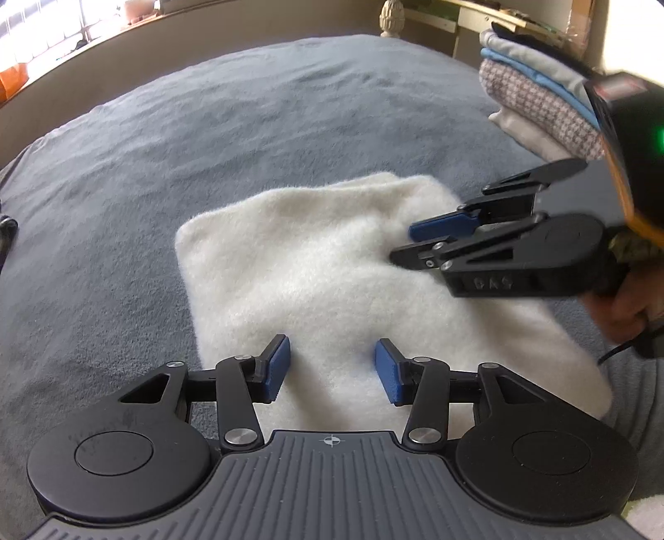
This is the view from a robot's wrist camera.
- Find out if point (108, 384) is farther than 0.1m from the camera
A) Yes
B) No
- A
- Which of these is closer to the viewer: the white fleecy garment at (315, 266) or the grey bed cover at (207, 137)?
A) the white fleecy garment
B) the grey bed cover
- A
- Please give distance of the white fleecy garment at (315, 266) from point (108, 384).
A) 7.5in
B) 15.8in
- A
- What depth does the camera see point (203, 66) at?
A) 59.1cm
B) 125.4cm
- A
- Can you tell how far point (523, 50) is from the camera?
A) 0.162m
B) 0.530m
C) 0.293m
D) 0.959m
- C
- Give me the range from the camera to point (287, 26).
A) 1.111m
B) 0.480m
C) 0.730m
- A
